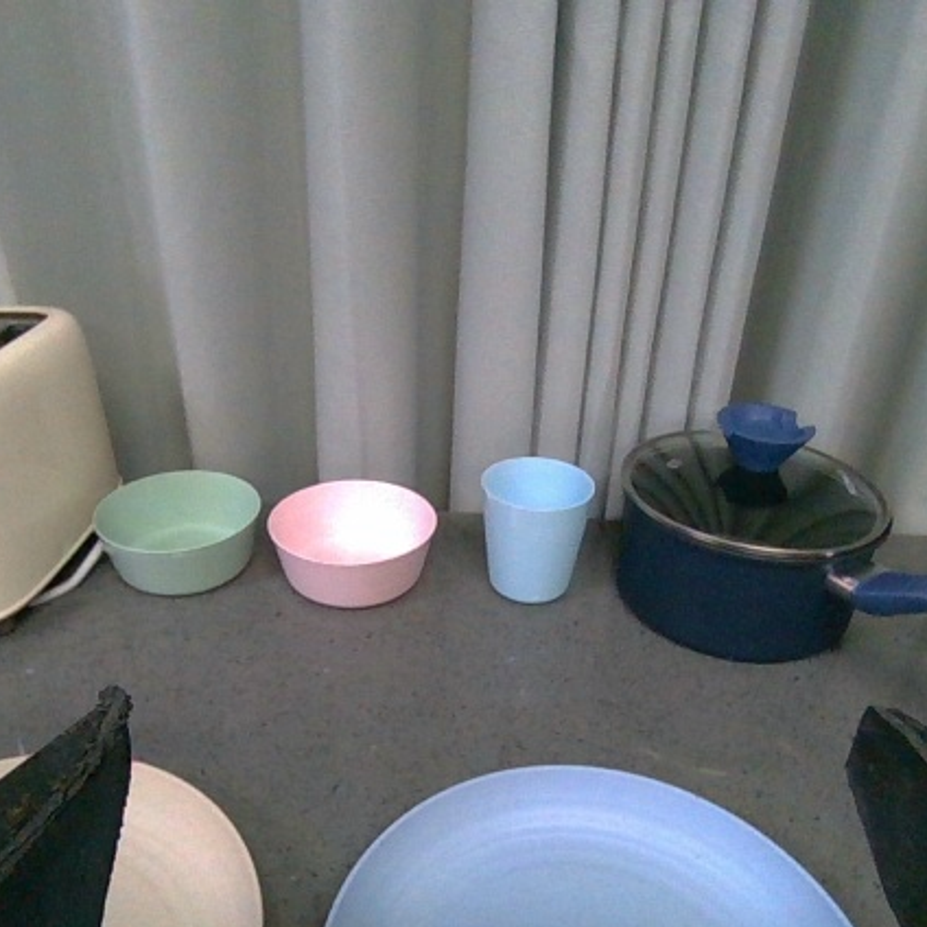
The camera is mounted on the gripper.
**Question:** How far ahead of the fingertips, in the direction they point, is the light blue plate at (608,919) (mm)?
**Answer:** 172 millimetres from the fingertips.

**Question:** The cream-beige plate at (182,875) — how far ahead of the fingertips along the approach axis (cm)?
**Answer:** The cream-beige plate at (182,875) is 18.4 centimetres ahead.

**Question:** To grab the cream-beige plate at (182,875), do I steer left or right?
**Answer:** Should be left.

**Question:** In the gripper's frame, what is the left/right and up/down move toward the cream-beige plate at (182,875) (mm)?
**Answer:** Move the gripper 111 millimetres left and 258 millimetres down.

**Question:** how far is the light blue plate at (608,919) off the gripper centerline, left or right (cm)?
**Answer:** It comes to 7.9 centimetres right.

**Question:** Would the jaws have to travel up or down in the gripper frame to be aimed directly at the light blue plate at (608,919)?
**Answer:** To aim directly at the light blue plate at (608,919), the end effector must shift, in its own frame, down.

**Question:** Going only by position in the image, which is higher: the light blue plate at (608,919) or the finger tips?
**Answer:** The finger tips are higher in the image.

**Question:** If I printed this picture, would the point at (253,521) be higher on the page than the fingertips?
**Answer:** Yes.

